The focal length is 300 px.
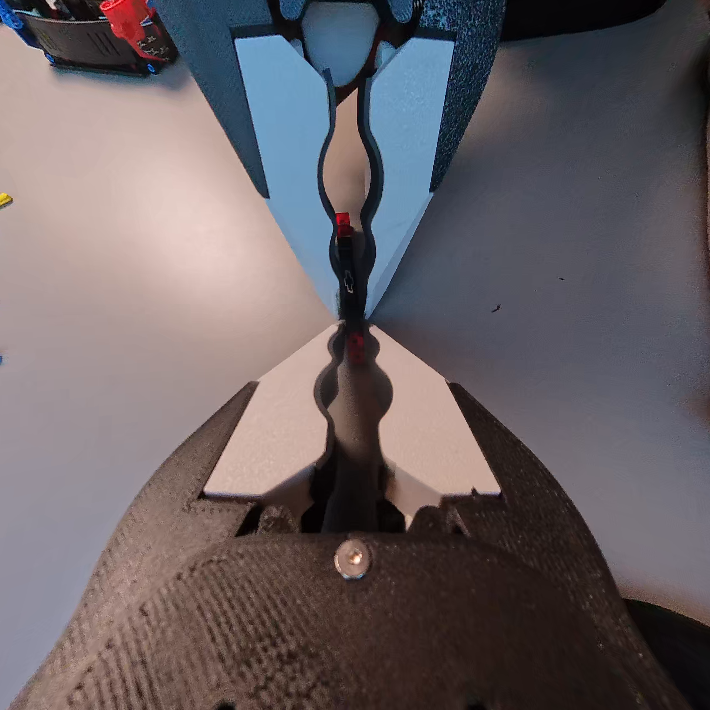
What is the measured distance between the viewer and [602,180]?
6.64 inches

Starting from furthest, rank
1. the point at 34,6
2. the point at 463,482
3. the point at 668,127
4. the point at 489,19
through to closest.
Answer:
the point at 34,6
the point at 668,127
the point at 489,19
the point at 463,482

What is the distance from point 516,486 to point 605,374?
0.111 meters

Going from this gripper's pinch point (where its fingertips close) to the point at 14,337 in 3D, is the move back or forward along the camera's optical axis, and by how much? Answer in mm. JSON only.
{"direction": "forward", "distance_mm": 21}

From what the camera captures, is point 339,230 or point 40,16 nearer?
point 339,230

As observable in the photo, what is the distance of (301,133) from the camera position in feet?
0.320

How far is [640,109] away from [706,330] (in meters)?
0.142

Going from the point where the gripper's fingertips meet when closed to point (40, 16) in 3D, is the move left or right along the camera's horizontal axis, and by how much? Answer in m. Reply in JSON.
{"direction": "left", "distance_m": 0.229}

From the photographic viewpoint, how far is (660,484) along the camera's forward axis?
125mm

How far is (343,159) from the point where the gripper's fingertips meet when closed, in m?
0.117

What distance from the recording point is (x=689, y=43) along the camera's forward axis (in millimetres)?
191

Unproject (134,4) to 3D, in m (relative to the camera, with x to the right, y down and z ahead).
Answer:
(-0.145, -0.231, 0.196)

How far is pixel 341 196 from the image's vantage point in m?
0.182

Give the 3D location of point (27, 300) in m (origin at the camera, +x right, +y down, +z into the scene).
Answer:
(-0.199, -0.033, 0.181)

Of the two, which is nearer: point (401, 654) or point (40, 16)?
point (401, 654)

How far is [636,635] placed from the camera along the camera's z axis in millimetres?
45

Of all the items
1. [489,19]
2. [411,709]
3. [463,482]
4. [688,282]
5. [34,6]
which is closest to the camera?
[411,709]

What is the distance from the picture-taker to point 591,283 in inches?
6.00

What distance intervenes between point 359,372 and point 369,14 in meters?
0.130

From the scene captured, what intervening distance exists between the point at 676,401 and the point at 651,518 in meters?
0.053

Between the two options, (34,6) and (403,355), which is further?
(34,6)

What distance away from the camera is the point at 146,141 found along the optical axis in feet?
0.691

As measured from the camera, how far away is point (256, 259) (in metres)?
0.175

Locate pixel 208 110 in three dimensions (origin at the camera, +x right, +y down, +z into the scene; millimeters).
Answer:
(-105, -176, 214)

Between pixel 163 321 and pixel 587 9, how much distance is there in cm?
33.2

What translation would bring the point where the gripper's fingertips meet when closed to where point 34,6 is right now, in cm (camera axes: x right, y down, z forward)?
(-22.8, -23.4, 6.0)

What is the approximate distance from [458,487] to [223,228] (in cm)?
19.0
